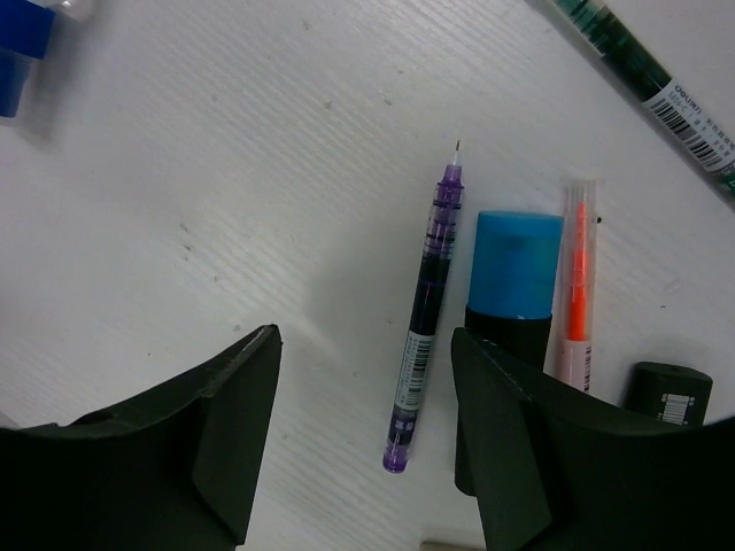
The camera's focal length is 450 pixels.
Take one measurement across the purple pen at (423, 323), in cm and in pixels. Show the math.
Actual span ≈ 12.6 cm
Opposite edges: (395, 473), (458, 141)
Span in the image = √((458 - 395)² + (473 - 141)²) = 338 px
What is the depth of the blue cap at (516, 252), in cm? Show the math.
Actual span ≈ 3.3 cm
Opposite edges: (509, 317), (521, 212)
Span in the image = √((521 - 509)² + (317 - 212)²) = 106 px
Depth = focal length · actual span / span in the image = 450 · 3.3 / 106 = 14.0 cm
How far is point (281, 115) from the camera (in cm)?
15.1
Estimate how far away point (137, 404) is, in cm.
8.4
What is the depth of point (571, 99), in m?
0.138
